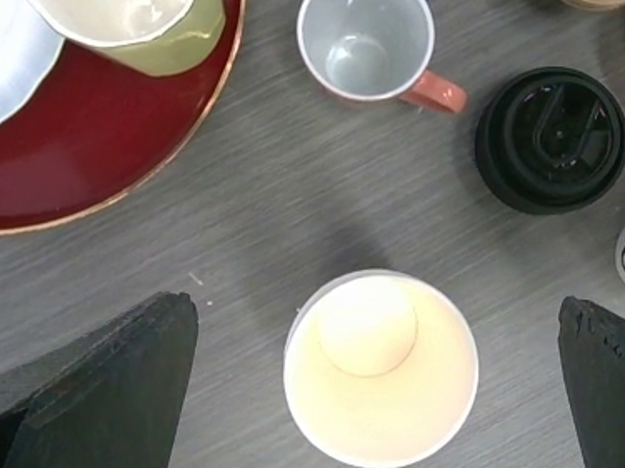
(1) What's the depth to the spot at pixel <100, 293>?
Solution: 42.5 centimetres
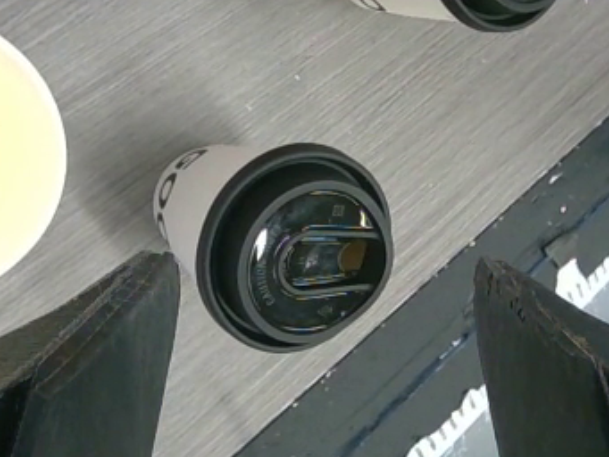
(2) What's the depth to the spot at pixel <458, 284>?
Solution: 50.1 centimetres
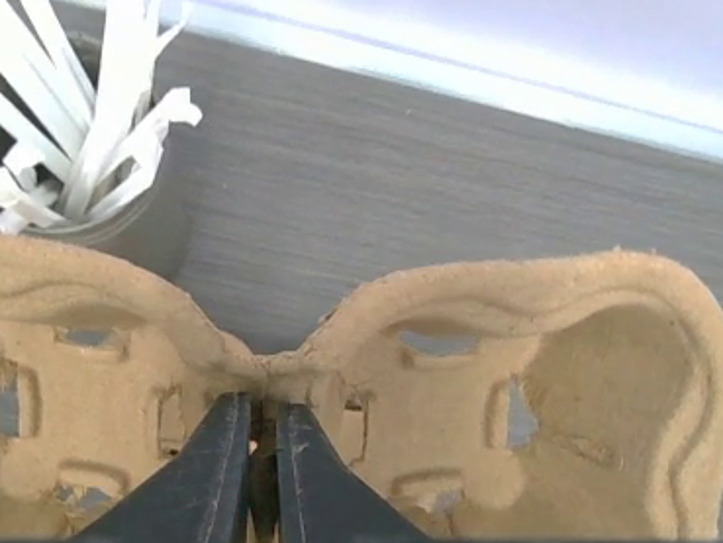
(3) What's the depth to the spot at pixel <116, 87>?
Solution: 34.2 centimetres
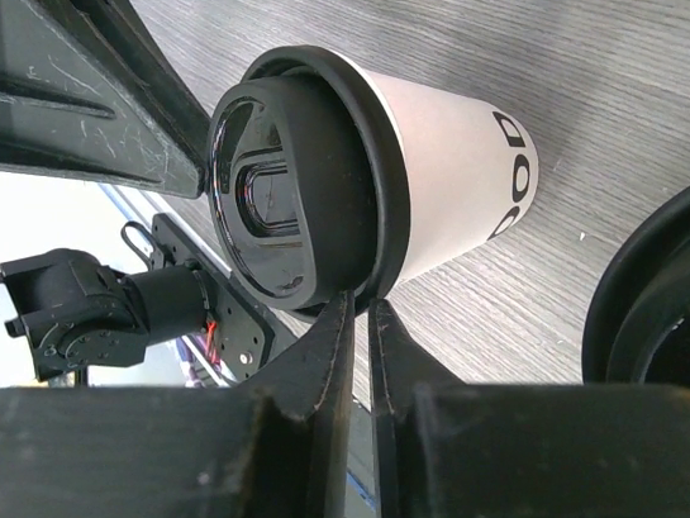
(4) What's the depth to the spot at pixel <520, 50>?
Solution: 20.9 centimetres
